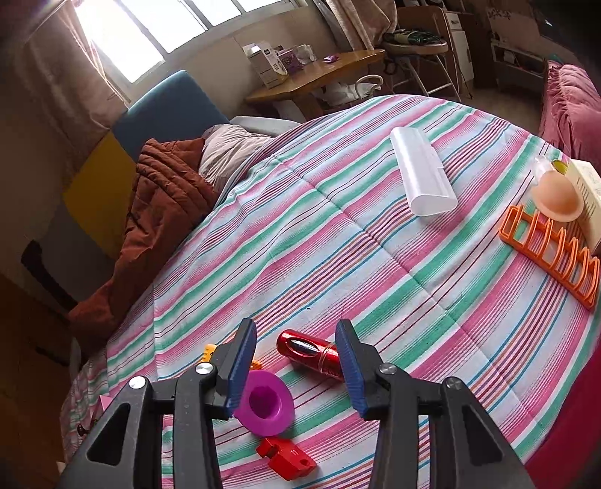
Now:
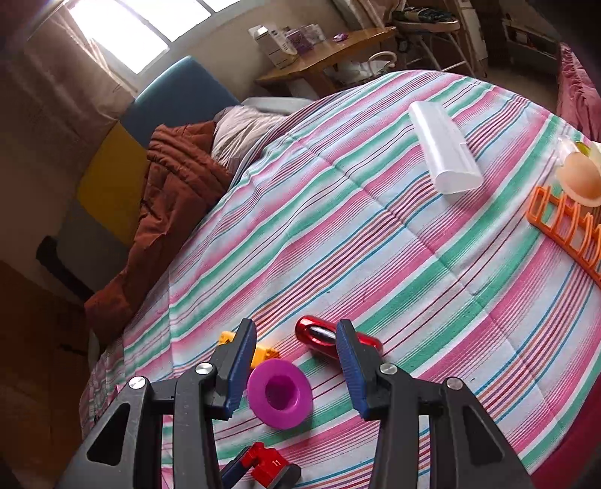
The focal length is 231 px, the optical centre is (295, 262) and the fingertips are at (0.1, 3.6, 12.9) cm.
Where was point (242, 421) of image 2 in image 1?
[225, 431]
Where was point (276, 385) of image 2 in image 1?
[258, 396]
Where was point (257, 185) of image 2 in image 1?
[243, 204]
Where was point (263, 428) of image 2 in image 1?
[247, 437]
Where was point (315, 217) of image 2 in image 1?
[297, 238]
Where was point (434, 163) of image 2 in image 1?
[411, 187]
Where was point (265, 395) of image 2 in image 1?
[249, 405]
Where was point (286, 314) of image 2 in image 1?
[268, 329]
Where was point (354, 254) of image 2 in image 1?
[333, 273]
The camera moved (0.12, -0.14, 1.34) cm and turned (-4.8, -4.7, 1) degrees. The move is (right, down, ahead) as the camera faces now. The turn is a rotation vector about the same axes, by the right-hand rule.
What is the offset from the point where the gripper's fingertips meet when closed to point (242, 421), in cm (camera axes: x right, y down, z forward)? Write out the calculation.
Match in image 1: (225, 431)
Lens distortion: too large to triangulate
Estimated depth ≈ 18.3 cm
Right of the camera ≈ -5.2 cm
Down from the camera ≈ 15.5 cm
From the fingertips = (right, down, depth) − fingertips = (-5.2, 15.5, 18.3) − (0.1, 3.6, 12.9) = (-5.3, 11.9, 5.4) cm
Between the fingers? no
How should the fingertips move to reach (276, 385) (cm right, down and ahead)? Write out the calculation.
Match in image 1: (258, 396)
Lens distortion: too large to triangulate
Estimated depth ≈ 16.3 cm
Right of the camera ≈ -1.5 cm
Down from the camera ≈ 9.6 cm
From the fingertips = (right, down, depth) − fingertips = (-1.5, 9.6, 16.3) − (0.1, 3.6, 12.9) = (-1.6, 6.0, 3.4) cm
Between the fingers? no
